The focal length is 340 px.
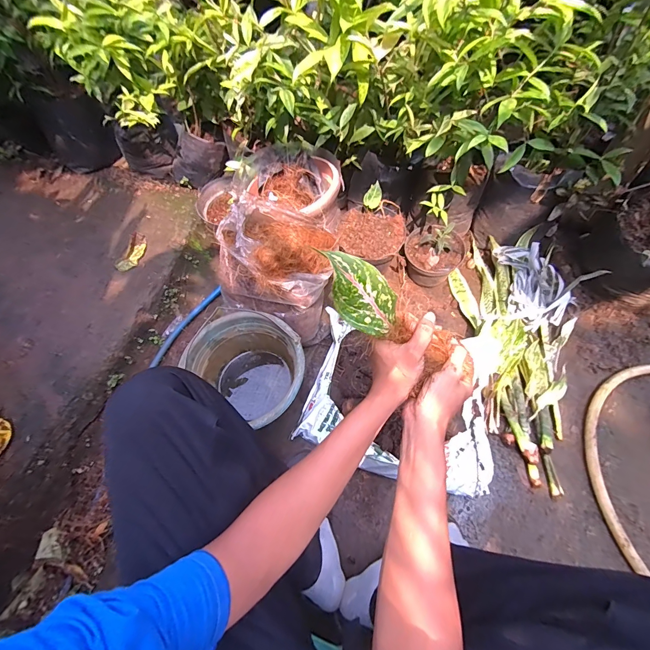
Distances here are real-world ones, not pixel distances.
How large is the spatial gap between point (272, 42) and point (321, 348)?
0.655m

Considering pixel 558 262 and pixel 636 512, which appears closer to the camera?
pixel 636 512

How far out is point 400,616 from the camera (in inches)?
13.02

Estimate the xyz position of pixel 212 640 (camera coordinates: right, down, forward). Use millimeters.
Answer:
(-101, 284, 304)

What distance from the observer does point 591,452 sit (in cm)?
68.7

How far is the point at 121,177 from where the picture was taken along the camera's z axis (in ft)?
3.725

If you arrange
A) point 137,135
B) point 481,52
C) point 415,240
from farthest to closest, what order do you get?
1. point 137,135
2. point 415,240
3. point 481,52

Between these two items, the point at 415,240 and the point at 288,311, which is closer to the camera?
the point at 288,311

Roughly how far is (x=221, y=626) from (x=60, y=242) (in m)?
1.129

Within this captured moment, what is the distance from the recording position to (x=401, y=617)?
0.330m

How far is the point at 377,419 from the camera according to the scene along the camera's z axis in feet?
1.402

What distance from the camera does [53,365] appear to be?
842 millimetres

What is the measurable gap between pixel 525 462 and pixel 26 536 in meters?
1.075

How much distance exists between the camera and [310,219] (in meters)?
0.737

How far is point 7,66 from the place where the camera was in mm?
893

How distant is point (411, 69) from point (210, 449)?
0.768 meters

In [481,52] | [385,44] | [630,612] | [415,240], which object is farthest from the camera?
[415,240]

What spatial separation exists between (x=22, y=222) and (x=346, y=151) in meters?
1.023

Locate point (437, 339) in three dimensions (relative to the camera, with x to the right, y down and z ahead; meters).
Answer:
(0.144, 0.018, 0.434)

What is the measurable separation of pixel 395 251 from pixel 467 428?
431 millimetres

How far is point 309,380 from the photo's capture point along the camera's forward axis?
0.819 m

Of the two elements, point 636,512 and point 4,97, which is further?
point 4,97

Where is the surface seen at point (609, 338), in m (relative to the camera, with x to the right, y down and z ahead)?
(0.673, 0.031, 0.803)
